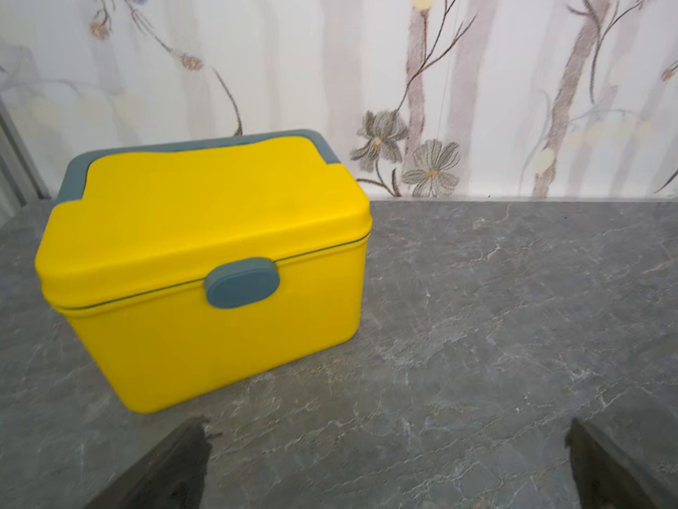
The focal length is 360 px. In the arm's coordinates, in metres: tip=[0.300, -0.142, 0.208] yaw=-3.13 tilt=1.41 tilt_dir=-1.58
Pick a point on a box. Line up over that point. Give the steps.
Box: pixel (202, 251)
Going straight down, the gripper lands: below the picture
Gap right in the picture ≈ -0.110 m
Gap up in the picture ≈ 0.131 m
Picture right, in the arm's axes = (cos(yaw), sin(yaw)) = (cos(-3.13), sin(-3.13)) = (-1.000, -0.012)
Picture up, in the arm's axes = (-sin(yaw), cos(yaw)) = (0.012, -1.000)
Move = gap right * picture right + gap up * picture up = -0.110 * (-1.000, -0.012) + 0.131 * (0.012, -1.000) = (0.112, -0.130) m
Goal = tip + move = (0.300, -0.142) + (0.112, -0.130) = (0.412, -0.272) m
Distance to move = sqrt(0.112^2 + (-0.130)^2) = 0.172 m
Lined up before moving (within 0.02 m)? 0.172 >= 0.02, so no
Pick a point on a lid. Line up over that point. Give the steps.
Lid: pixel (181, 208)
Going straight down, the gripper lands: below the picture
Gap right in the picture ≈ -0.137 m
Gap up in the picture ≈ 0.163 m
Picture right, in the arm's axes = (cos(yaw), sin(yaw)) = (cos(-3.13), sin(-3.13)) = (-1.000, -0.012)
Picture up, in the arm's axes = (-sin(yaw), cos(yaw)) = (0.012, -1.000)
Move = gap right * picture right + gap up * picture up = -0.137 * (-1.000, -0.012) + 0.163 * (0.012, -1.000) = (0.139, -0.161) m
Goal = tip + move = (0.300, -0.142) + (0.139, -0.161) = (0.439, -0.303) m
Distance to move = sqrt(0.139^2 + (-0.161)^2) = 0.213 m
Lined up before moving (within 0.02 m)? 0.213 >= 0.02, so no
